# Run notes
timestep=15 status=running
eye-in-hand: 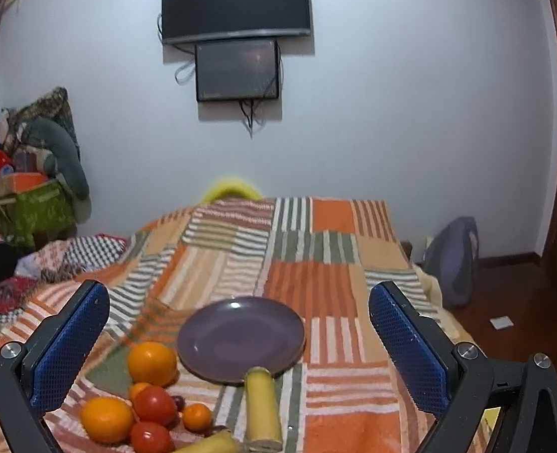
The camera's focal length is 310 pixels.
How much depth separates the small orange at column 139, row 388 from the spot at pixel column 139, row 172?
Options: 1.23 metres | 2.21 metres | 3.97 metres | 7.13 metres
1.23 metres
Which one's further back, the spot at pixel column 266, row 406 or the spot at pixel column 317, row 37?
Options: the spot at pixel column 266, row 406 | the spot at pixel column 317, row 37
the spot at pixel column 317, row 37
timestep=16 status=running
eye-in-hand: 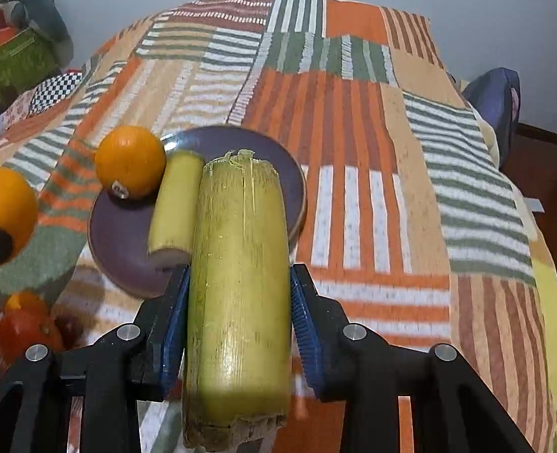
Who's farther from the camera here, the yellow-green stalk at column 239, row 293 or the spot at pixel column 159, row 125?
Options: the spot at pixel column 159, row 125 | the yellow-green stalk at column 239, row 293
the spot at pixel column 159, row 125
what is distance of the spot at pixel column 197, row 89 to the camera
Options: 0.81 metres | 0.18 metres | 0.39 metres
0.39 metres
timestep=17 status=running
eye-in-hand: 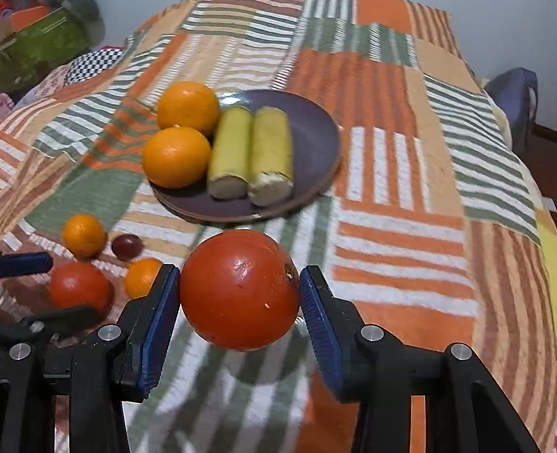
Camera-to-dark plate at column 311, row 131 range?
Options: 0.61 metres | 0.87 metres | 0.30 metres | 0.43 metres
0.30 metres
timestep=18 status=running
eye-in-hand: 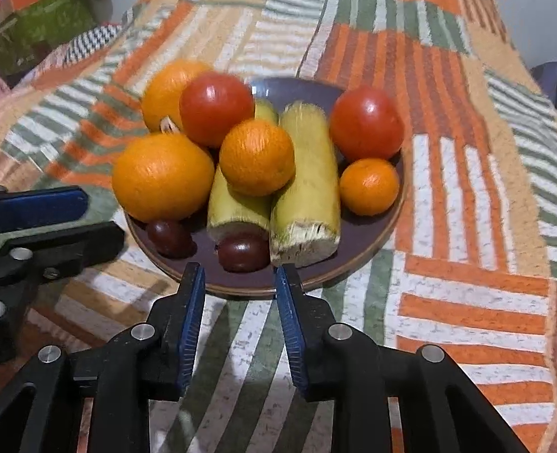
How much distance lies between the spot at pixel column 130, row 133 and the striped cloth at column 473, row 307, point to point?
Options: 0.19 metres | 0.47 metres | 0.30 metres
0.30 metres
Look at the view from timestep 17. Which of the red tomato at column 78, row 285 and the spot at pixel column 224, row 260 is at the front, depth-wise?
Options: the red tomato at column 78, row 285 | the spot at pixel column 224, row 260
the spot at pixel column 224, row 260
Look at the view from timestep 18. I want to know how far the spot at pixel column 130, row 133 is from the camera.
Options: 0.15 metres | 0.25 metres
0.25 metres
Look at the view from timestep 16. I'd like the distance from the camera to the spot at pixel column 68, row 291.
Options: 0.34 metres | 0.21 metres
0.21 metres
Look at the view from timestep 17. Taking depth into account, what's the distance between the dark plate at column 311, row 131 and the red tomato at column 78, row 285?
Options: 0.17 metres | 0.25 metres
0.25 metres
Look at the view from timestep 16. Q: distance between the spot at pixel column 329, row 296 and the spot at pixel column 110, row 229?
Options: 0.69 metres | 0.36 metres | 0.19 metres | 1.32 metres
0.19 metres
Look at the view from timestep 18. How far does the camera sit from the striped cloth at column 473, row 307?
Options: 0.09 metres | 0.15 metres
0.15 metres
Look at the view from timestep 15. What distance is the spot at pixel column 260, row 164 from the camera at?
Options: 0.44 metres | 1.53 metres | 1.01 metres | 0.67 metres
1.53 metres
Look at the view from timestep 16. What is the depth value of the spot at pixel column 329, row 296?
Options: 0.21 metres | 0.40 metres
0.21 metres
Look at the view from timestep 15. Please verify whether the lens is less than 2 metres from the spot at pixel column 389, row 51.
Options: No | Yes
Yes
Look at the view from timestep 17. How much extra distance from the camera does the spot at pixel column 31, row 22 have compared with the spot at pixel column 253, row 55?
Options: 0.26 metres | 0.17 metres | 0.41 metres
0.41 metres
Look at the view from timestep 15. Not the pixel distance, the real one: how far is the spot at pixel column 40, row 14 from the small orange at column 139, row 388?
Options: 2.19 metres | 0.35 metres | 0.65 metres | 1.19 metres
2.19 metres
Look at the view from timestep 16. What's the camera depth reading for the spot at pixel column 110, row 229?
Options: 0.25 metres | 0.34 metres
0.25 metres
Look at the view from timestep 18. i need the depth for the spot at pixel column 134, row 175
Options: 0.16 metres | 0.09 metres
0.16 metres
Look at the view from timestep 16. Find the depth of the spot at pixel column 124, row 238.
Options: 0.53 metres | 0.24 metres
0.24 metres
